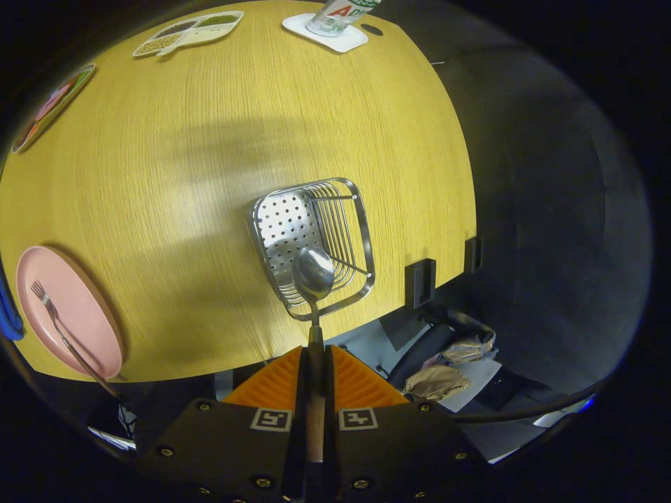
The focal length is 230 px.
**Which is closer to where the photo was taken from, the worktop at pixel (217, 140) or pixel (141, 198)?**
pixel (141, 198)

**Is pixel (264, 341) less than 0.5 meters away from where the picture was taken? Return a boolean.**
true

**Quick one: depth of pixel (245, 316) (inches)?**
9.6 inches

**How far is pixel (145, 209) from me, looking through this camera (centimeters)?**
17.3 centimeters

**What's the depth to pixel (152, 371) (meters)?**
0.185 meters

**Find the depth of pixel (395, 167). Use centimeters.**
31.7 centimeters

